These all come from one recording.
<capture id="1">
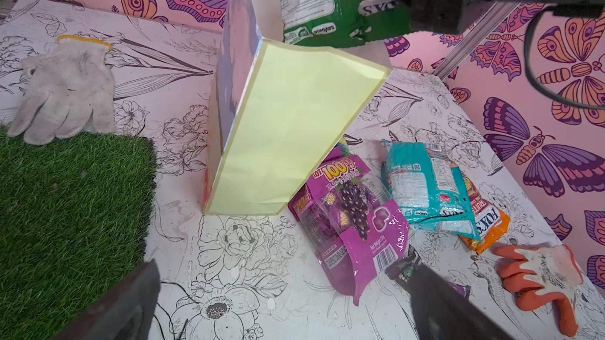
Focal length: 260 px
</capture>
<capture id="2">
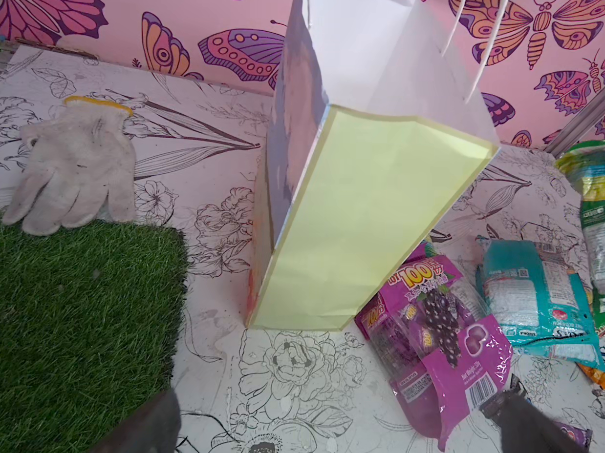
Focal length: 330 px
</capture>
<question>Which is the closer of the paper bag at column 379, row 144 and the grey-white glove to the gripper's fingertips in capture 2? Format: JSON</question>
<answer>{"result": "paper bag"}</answer>
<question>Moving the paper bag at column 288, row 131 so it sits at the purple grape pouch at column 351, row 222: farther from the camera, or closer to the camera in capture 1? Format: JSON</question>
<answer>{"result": "farther"}</answer>
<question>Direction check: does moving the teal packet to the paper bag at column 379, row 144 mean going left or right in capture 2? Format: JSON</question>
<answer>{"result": "left"}</answer>
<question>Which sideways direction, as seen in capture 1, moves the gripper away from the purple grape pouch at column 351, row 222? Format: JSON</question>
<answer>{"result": "left"}</answer>
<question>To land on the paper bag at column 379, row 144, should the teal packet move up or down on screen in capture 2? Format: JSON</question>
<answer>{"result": "up"}</answer>
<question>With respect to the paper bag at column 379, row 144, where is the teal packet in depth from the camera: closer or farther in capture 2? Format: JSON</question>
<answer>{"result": "farther"}</answer>
